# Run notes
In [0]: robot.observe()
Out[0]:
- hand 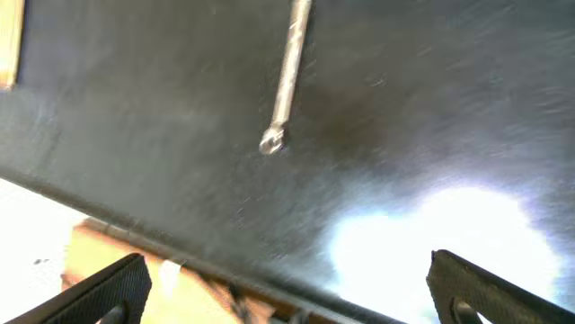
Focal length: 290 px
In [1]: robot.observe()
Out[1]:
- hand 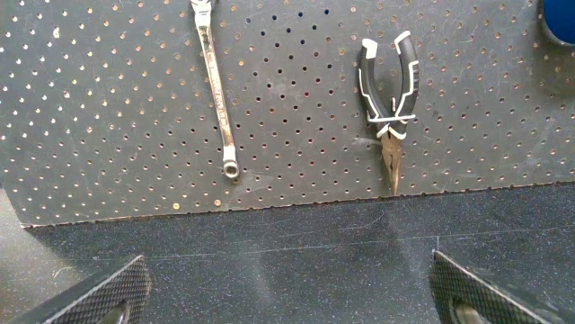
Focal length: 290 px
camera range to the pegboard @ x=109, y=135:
0.330 meters
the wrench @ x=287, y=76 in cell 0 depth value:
0.319 meters
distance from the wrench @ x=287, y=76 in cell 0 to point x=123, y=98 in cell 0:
0.238 meters
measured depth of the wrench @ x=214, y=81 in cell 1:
0.293 meters
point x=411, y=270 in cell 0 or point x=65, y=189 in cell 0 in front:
Point x=411, y=270 in cell 0
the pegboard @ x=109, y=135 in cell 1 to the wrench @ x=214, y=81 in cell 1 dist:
0.144 meters
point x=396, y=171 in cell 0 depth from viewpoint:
0.281 meters
